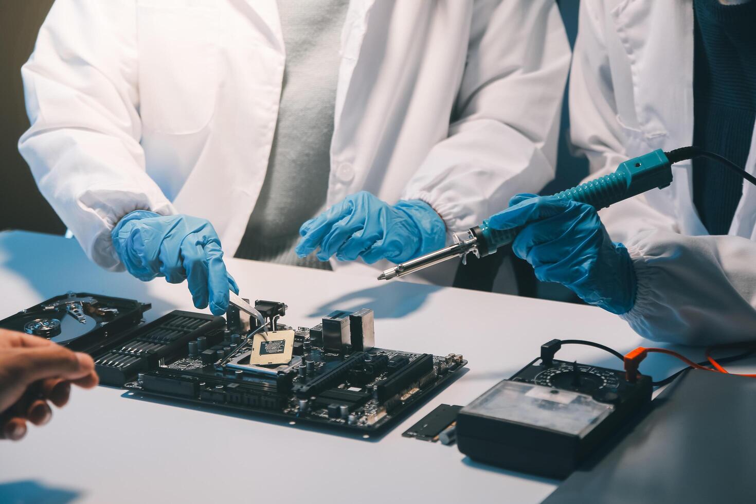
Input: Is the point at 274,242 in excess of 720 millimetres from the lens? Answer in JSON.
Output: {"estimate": true}
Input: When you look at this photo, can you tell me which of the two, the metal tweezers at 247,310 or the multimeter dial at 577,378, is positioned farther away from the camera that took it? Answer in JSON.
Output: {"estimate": "metal tweezers"}
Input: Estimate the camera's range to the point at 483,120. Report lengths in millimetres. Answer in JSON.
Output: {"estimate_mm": 1335}
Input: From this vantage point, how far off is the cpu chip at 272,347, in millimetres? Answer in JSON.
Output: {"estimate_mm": 890}
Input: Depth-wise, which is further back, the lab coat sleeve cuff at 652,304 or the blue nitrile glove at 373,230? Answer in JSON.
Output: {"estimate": "blue nitrile glove"}
